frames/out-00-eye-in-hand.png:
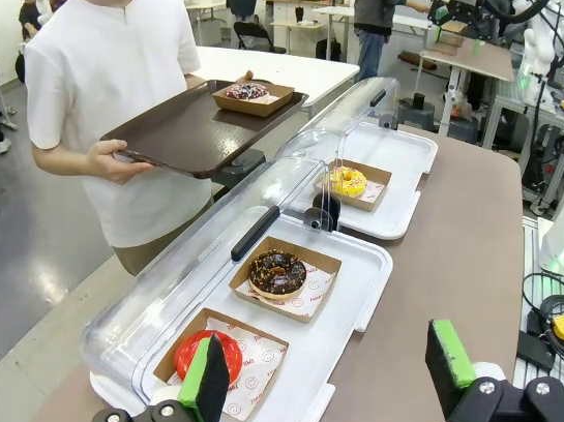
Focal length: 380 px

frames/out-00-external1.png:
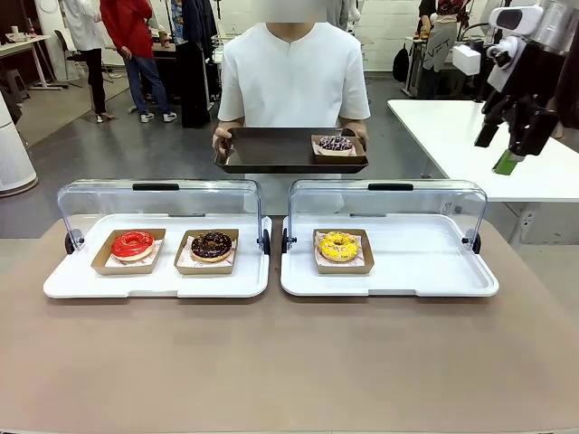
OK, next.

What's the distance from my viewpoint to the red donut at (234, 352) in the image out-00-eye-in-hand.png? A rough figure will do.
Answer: About 0.47m.
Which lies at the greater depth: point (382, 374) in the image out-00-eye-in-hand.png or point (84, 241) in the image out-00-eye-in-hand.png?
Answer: Point (84, 241) in the image out-00-eye-in-hand.png.
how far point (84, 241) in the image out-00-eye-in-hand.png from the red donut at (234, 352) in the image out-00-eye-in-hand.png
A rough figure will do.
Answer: About 1.82m.
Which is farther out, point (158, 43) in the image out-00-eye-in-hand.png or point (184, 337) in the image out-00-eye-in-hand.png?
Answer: Point (158, 43) in the image out-00-eye-in-hand.png.
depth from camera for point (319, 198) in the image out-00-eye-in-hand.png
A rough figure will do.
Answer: About 0.67m.
